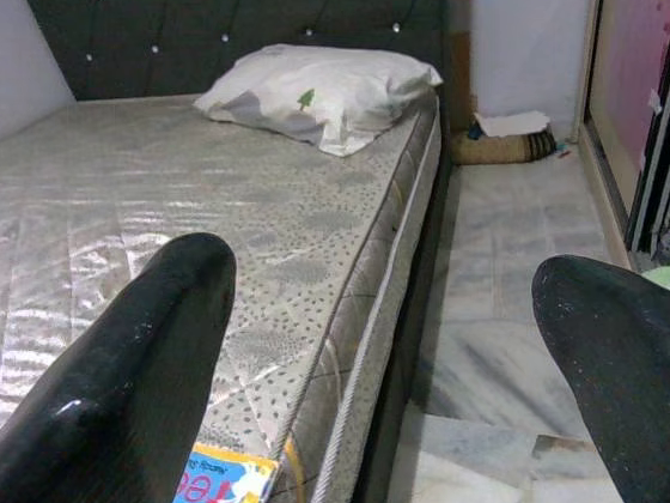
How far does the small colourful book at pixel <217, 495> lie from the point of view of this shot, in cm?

45.8 cm.

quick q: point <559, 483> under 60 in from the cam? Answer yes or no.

Yes.

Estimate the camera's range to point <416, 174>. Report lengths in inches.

40.8 in.

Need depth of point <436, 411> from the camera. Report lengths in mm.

939 mm.

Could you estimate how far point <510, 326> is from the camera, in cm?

107.4 cm.

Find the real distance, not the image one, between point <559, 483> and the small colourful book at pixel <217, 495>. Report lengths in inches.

24.1 in.

